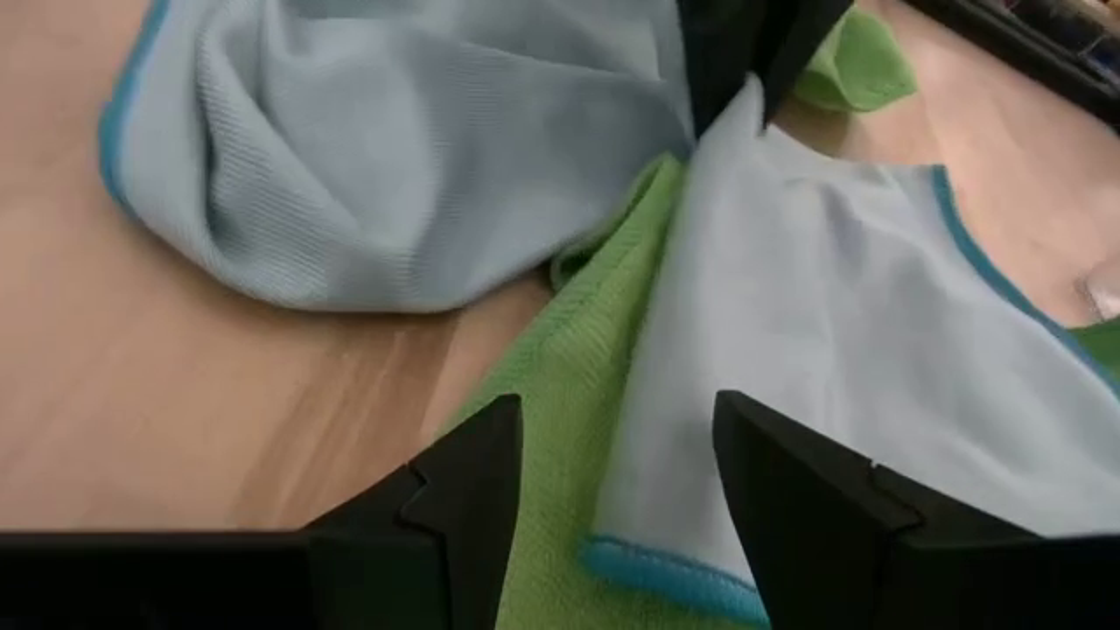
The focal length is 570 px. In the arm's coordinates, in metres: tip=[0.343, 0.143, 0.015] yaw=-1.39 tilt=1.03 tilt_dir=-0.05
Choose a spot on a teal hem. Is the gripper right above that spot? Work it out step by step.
Teal hem: pixel (639, 567)
Where the gripper would land: (592, 440)
Offset right in the image ≈ 0.007 m
Offset up in the image ≈ -0.026 m
Image right, in the arm's axes = (cos(yaw), sin(yaw)) = (cos(-1.39), sin(-1.39)) = (0.180, -0.984)
Image up, in the arm's axes = (-sin(yaw), cos(yaw)) = (0.984, 0.180)
Move = offset right * image right + offset up * image up = 0.007 * (0.180, -0.984) + (-0.026) * (0.984, 0.180) = (-0.024, -0.012) m
New position = tip + move = (0.343, 0.143) + (-0.024, -0.012) = (0.319, 0.131) m
Distance to move = sqrt((-0.024)^2 + (-0.012)^2) = 0.027 m
Lined up (within 0.02 m)? 0.027 >= 0.02, so no
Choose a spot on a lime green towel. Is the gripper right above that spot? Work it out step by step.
Lime green towel: pixel (858, 77)
Where the gripper would land: (592, 440)
Offset right in the image ≈ 0.142 m
Offset up in the image ≈ 0.206 m
Image right, in the arm's axes = (cos(yaw), sin(yaw)) = (cos(-1.39), sin(-1.39)) = (0.180, -0.984)
Image up, in the arm's axes = (-sin(yaw), cos(yaw)) = (0.984, 0.180)
Move = offset right * image right + offset up * image up = 0.142 * (0.180, -0.984) + 0.206 * (0.984, 0.180) = (0.228, -0.103) m
New position = tip + move = (0.343, 0.143) + (0.228, -0.103) = (0.571, 0.040) m
Distance to move = sqrt(0.228^2 + (-0.103)^2) = 0.250 m
Lined up (within 0.02 m)? 0.250 >= 0.02, so no
